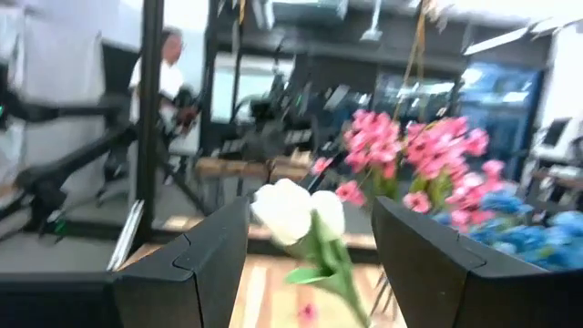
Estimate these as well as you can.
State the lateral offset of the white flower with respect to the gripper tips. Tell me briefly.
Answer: 14 mm left or so.
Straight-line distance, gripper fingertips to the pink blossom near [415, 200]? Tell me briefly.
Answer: 314 mm, roughly.
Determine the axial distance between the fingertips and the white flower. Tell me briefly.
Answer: It's 88 mm.
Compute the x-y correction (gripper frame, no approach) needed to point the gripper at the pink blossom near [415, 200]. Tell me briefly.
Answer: Go 152 mm right and 127 mm down.
